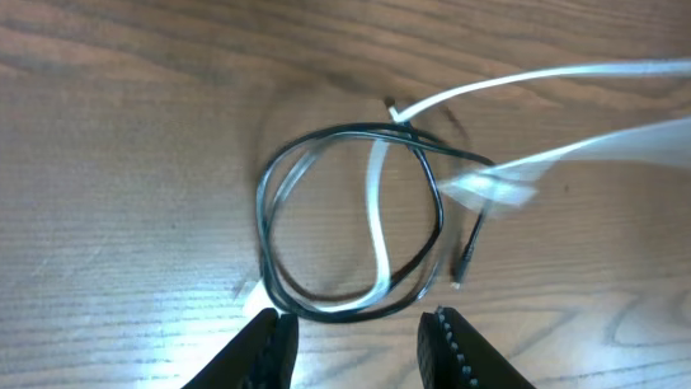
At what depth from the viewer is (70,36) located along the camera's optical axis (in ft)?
0.726

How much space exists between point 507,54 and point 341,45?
13.9cm

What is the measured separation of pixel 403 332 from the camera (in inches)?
12.04

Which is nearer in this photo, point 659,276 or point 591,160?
point 591,160

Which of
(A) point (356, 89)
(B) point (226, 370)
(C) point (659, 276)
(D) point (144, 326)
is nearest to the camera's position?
(B) point (226, 370)

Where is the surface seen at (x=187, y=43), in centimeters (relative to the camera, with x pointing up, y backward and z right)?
(8.8, -24.1, -9.2)

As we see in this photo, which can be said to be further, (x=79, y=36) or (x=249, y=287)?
(x=249, y=287)

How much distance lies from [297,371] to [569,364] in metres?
0.255

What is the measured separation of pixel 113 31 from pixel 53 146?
70mm

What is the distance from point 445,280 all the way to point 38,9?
0.302m

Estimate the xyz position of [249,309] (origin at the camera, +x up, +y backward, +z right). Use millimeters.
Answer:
(-73, -266, -61)

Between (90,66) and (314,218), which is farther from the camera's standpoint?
(314,218)

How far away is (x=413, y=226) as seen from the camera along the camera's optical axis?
302 mm

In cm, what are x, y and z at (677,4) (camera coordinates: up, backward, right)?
(18.5, -38.3, 32.4)

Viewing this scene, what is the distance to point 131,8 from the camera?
0.230 m

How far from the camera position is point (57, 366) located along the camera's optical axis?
233 mm

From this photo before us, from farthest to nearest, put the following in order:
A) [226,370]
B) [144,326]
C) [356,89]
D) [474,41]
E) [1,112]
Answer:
[474,41], [356,89], [144,326], [1,112], [226,370]

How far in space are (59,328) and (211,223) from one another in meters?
0.097

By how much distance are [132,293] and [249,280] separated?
0.217 ft

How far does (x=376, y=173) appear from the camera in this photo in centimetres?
28.8

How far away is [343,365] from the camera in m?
0.292

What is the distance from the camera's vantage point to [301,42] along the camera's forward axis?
263mm

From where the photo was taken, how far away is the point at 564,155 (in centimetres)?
34.7
